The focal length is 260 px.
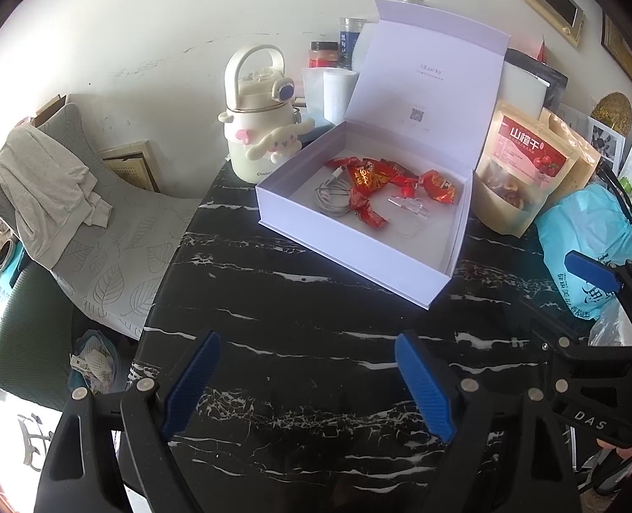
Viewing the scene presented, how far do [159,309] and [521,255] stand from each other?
1.618 ft

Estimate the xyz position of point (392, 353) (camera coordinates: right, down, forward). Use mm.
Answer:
(72, 92, 224)

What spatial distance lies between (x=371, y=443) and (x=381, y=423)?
0.067 feet

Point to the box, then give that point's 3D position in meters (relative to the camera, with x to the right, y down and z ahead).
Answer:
(362,258), at (0.046, 0.002, 0.255)

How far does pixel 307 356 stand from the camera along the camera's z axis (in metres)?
0.22

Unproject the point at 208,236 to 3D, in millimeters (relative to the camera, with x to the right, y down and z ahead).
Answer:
(-135, -25, 304)

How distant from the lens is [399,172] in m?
0.37

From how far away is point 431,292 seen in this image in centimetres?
23.1

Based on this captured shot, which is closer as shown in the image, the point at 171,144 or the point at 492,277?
the point at 492,277

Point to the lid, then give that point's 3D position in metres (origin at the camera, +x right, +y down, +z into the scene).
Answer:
(427,78), at (0.176, -0.278, 0.302)

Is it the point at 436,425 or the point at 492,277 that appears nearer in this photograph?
the point at 436,425

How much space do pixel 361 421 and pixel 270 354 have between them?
103mm

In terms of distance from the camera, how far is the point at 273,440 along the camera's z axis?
0.17 metres

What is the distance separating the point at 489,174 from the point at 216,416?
17.43 inches

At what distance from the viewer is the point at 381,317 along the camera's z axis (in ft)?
0.81

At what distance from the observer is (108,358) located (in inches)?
23.32

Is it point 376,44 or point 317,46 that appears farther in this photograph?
point 317,46

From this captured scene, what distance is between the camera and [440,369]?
0.08 m

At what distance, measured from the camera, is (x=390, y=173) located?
13.78 inches
